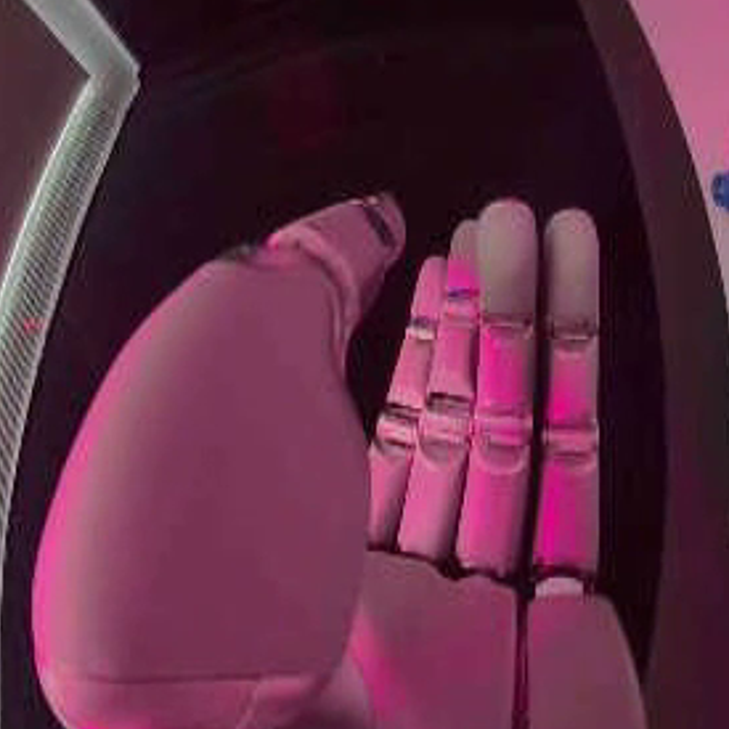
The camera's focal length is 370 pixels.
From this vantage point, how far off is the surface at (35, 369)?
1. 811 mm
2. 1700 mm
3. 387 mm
1.
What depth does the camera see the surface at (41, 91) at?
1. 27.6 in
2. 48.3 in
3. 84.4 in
1.
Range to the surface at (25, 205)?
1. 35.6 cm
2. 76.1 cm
2.
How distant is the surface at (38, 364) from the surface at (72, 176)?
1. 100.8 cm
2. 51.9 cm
2.
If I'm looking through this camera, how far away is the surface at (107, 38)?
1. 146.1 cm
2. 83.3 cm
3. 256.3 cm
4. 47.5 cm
2.
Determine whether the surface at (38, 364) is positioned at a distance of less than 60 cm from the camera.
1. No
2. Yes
1.
